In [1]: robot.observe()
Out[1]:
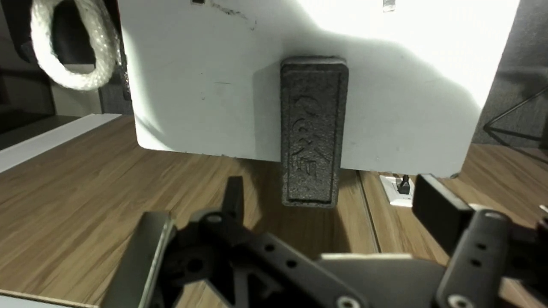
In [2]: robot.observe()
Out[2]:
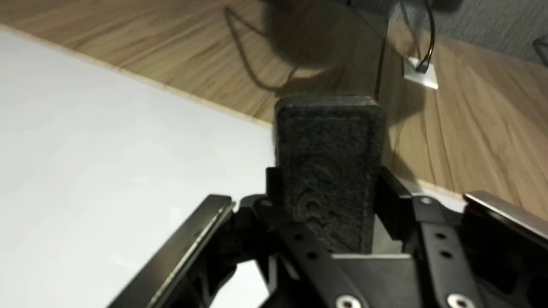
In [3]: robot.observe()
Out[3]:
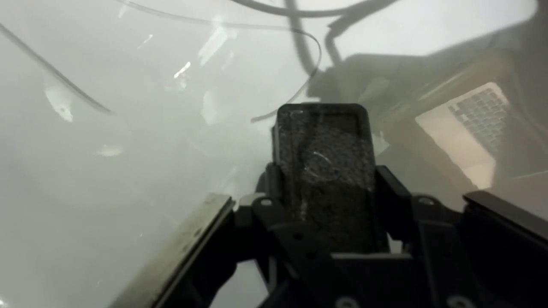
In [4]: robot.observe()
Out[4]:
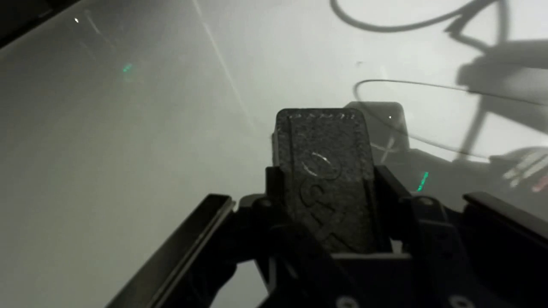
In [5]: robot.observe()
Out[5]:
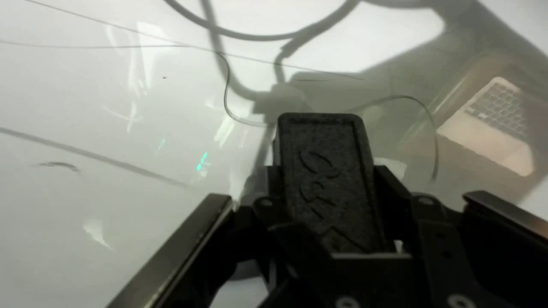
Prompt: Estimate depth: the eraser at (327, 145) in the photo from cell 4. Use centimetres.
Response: I'd estimate 16.8 centimetres.

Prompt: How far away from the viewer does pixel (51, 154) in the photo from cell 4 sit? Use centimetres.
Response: Looks like 41.7 centimetres.

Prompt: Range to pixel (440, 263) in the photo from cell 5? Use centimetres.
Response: 8.4 centimetres, roughly.

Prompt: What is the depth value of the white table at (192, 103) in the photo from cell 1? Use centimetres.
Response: 28.2 centimetres.

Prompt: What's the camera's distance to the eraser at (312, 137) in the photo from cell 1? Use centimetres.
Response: 24.8 centimetres.

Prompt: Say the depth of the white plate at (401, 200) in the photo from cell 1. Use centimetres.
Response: Its depth is about 77.0 centimetres.

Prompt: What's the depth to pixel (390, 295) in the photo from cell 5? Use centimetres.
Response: Looks like 8.2 centimetres.

